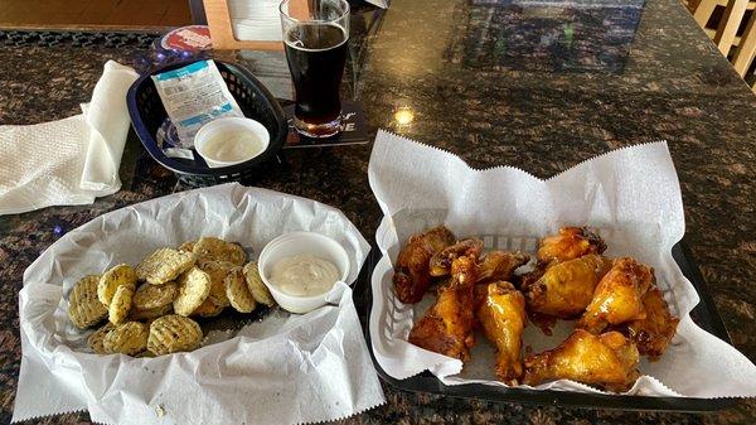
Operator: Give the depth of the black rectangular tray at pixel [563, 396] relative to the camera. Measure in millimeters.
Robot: Around 610 millimetres.
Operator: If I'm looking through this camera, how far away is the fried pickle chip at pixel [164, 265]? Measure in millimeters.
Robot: Around 688 millimetres.
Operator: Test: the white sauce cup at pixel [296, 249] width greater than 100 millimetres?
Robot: No.
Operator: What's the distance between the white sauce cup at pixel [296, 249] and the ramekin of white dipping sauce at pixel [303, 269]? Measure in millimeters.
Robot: Around 23 millimetres.
